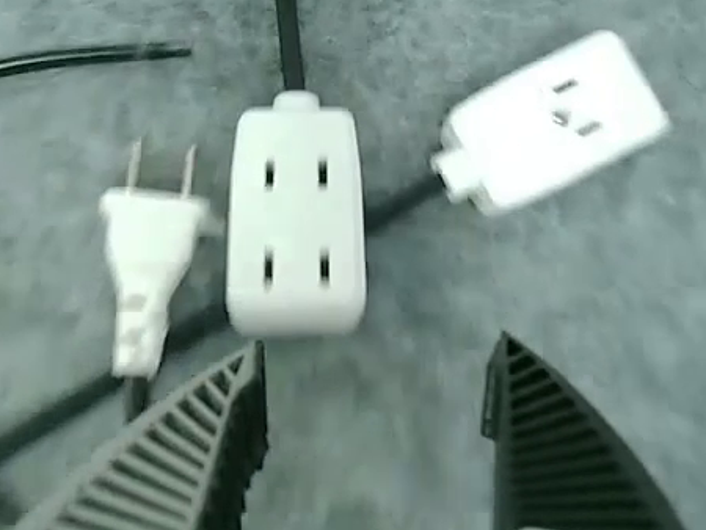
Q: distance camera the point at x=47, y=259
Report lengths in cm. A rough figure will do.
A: 17
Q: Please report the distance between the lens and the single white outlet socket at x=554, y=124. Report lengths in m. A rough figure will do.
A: 0.18
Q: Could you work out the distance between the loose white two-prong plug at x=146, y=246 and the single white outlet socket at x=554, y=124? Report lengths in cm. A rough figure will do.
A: 10
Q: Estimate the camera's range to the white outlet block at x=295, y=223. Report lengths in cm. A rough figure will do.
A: 15
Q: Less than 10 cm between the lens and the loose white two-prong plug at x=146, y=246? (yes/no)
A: no
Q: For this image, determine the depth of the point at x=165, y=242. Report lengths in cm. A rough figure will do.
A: 16
